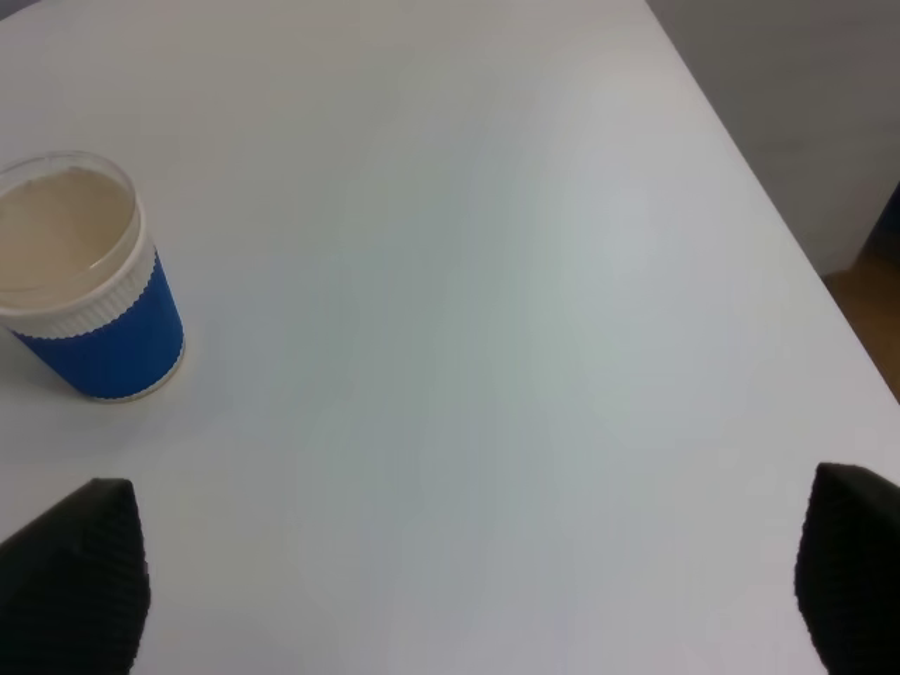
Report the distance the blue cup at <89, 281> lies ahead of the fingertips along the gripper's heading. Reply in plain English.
In the gripper's forward direction, the gap from the tips to the blue cup at <89, 281> measures 21.9 centimeters.
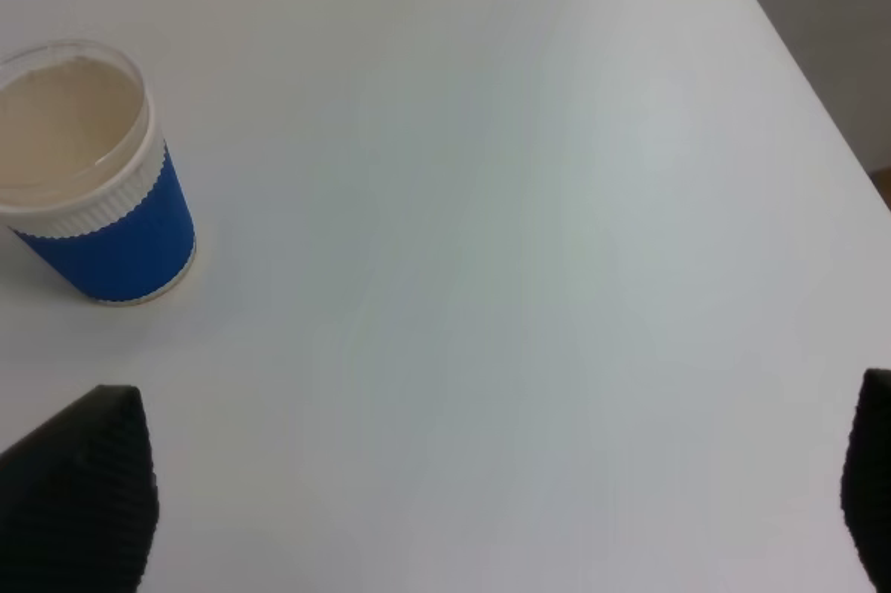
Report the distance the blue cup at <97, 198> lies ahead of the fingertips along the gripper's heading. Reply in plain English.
In the gripper's forward direction, the gap from the tips to the blue cup at <97, 198> measures 21.9 centimeters.
